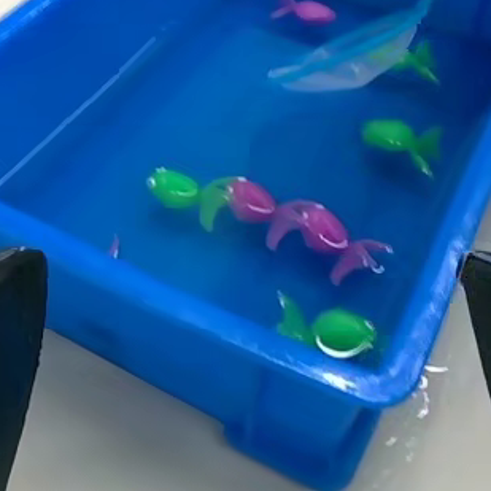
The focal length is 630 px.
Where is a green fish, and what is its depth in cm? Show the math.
Pixel: (385, 135)
Opposite edges: (364, 140), (438, 153)
Size in the image = sqrt((438 - 364)^2 + (153 - 140)^2) = 75 px
True size ≈ 3.5 cm
Distance from the camera = focal length * true size / size in the image = 630 * 3.5 / 75 = 29.4 cm
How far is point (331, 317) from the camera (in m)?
0.23
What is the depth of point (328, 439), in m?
0.19
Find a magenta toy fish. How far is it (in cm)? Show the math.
Pixel: (321, 228)
Opposite edges: (273, 225), (344, 227)
Size in the image = sqrt((344 - 273)^2 + (227 - 225)^2) = 71 px
True size ≈ 2.9 cm
Distance from the camera = focal length * true size / size in the image = 630 * 2.9 / 71 = 25.7 cm
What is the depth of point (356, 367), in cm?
16.1
